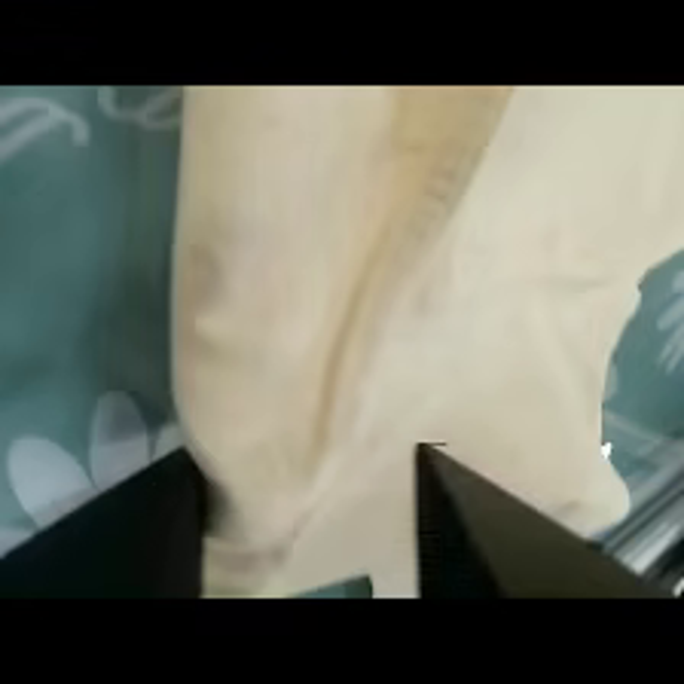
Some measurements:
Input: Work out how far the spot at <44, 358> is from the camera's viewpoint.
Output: 0.132 meters
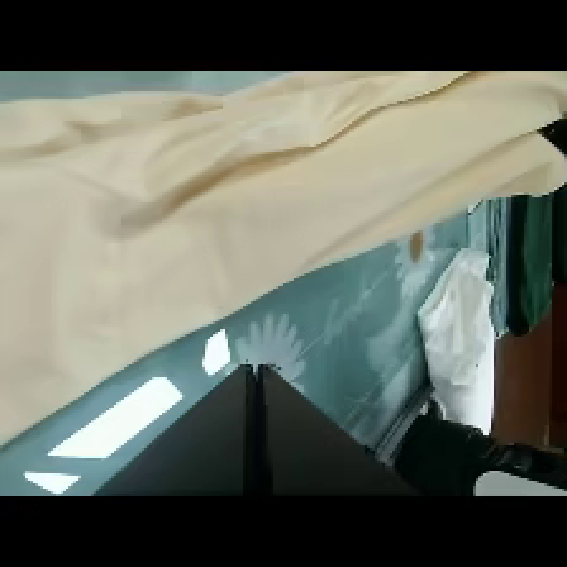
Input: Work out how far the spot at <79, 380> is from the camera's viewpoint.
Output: 0.341 meters
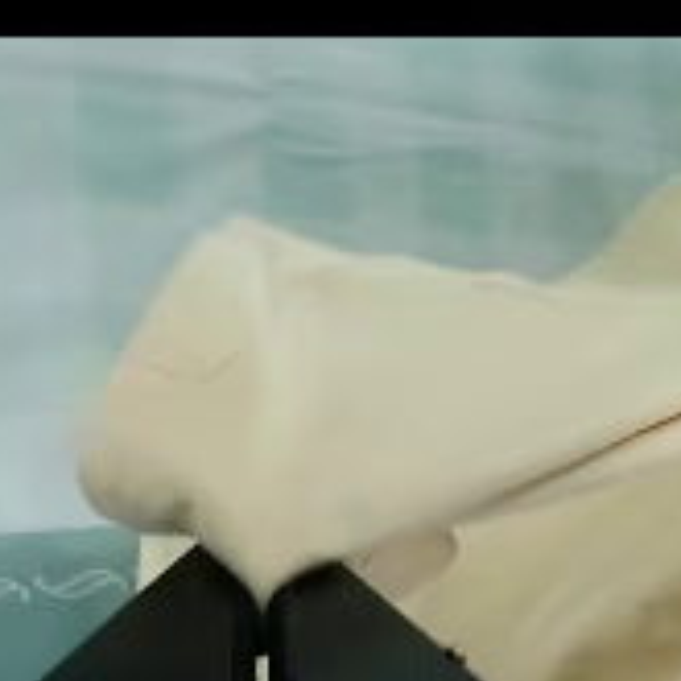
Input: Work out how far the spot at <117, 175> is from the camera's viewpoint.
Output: 0.364 meters
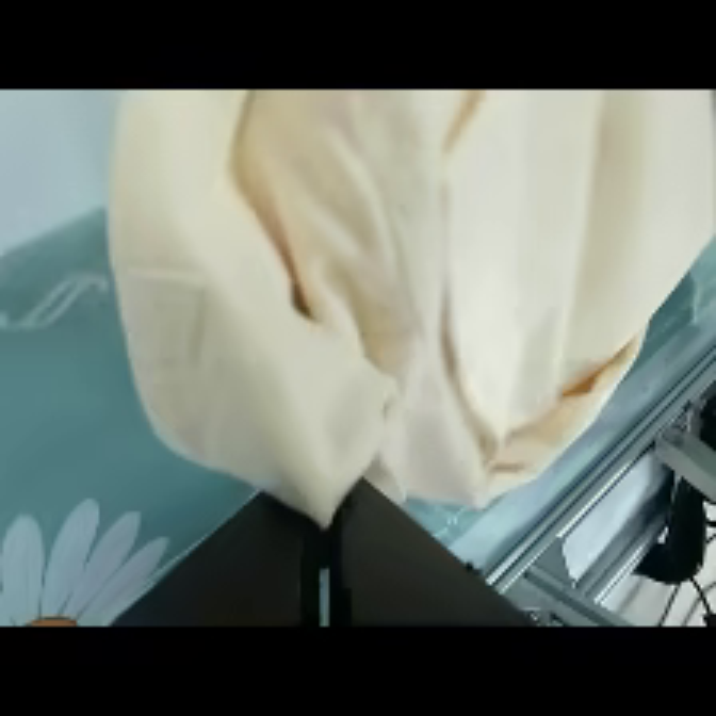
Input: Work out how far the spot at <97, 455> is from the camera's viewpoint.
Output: 0.245 meters
